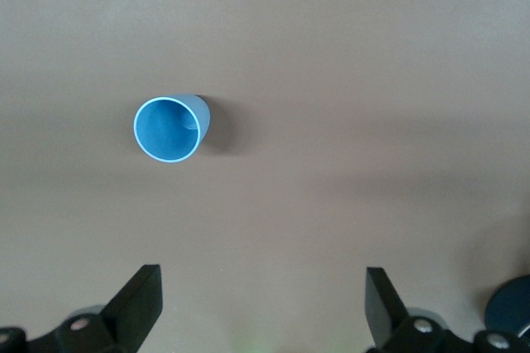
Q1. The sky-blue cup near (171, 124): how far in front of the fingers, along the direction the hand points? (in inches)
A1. 13.0 in

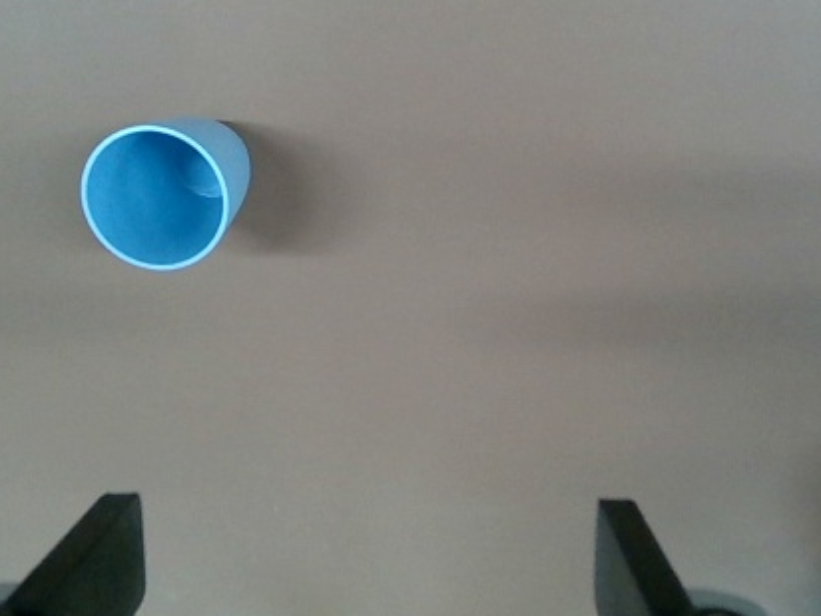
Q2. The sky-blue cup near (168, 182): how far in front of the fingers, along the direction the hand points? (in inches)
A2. 13.2 in

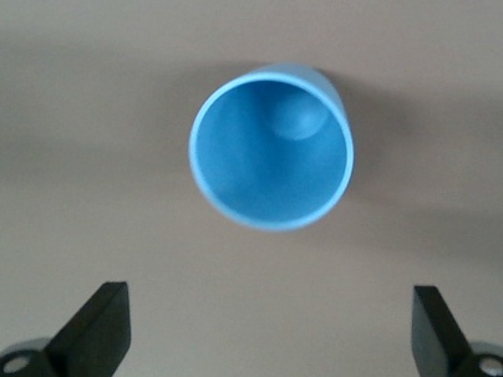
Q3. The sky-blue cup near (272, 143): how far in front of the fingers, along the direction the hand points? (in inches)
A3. 6.2 in

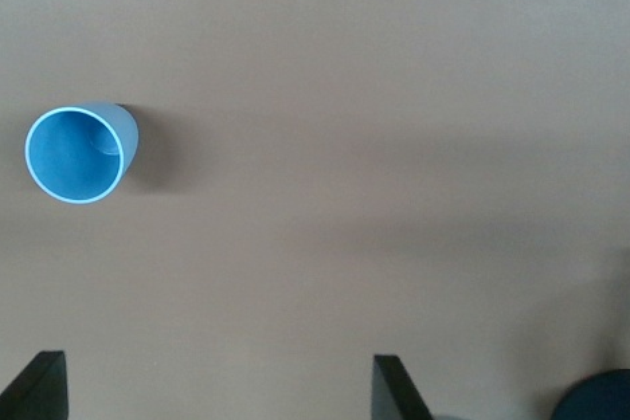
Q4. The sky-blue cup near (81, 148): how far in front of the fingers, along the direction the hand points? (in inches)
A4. 13.2 in

